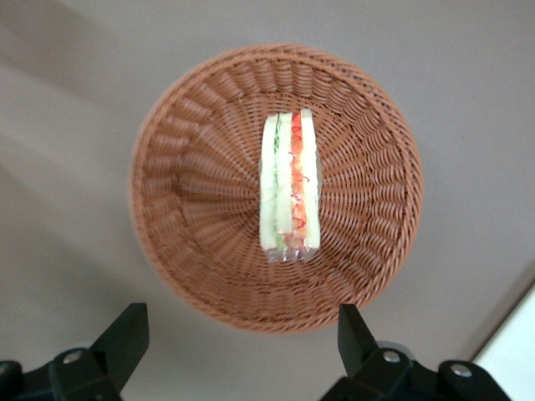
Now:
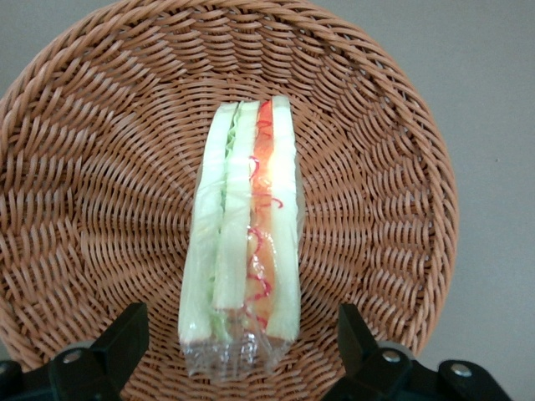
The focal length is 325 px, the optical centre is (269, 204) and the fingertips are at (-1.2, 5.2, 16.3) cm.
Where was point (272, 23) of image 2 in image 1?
[298, 65]
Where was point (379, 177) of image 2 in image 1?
[374, 156]
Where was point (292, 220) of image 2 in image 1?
[314, 188]
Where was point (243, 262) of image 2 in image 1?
[290, 211]
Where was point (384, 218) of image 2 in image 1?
[379, 183]
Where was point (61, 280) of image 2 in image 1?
[175, 232]
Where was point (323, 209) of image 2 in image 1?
[337, 179]
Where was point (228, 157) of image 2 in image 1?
[276, 153]
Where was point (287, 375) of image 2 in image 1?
[318, 287]
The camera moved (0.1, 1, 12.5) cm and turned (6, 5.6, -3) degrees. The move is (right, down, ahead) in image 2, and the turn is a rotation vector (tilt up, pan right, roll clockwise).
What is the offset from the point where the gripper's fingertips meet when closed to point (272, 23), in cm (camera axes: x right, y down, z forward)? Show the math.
Match in image 1: (298, 65)
Lens distortion: small
Corrected for the turn = (298, 65) rotated by (-6, -5.6, 3) degrees = (272, 105)
Disparity in y = 105 - 23 = 82 px
Pixels from centre = 105 - 204 = -99 px
Depth = (focal length * move down - pixels from centre * move ahead) / disparity = (325 * 1 - (-99) * 12.5) / 82 = (325 - (-1237.5)) / 82 = 1562.5 / 82 = 19.1 cm
Right of the camera = (x - centre x) * depth / focal length = (272 - 269) * 19.1 / 325 = 0.2 cm
Down from the camera = (y - centre y) * depth / focal length = (23 - 204) * 19.1 / 325 = -10.6 cm
Offset = (right, down, depth) - fingertips = (0.2, -10.6, 19.1) - (-1.2, 5.2, 16.3) = (1.4, -15.8, 2.8) cm
Between the fingers? no
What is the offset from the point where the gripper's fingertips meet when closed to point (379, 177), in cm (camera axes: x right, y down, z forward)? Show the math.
Match in image 1: (374, 156)
Lens distortion: small
Corrected for the turn = (374, 156) rotated by (-6, -5.6, 3) degrees = (341, 196)
Disparity in x = 341 - 379 = -38 px
Pixels from centre = 341 - 269 = 72 px
Depth = (focal length * move right - pixels from centre * move ahead) / disparity = (325 * 0.1 - 72 * 12.5) / (-38) = (32.5 - 900) / (-38) = -867.5 / (-38) = 22.8 cm
Right of the camera = (x - centre x) * depth / focal length = (379 - 269) * 22.8 / 325 = 7.7 cm
Down from the camera = (y - centre y) * depth / focal length = (177 - 204) * 22.8 / 325 = -1.9 cm
Offset = (right, down, depth) - fingertips = (7.7, -1.9, 22.8) - (-1.2, 5.2, 16.3) = (8.9, -7.1, 6.5) cm
Between the fingers? no
